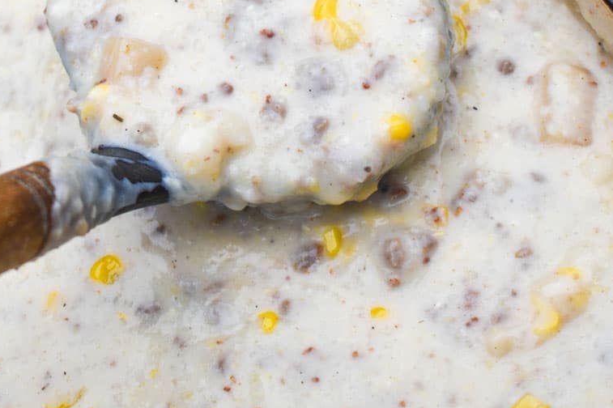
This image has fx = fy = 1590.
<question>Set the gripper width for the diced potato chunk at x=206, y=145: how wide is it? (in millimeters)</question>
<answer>14 mm</answer>
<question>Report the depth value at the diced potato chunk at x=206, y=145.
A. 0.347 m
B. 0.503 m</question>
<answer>A.</answer>
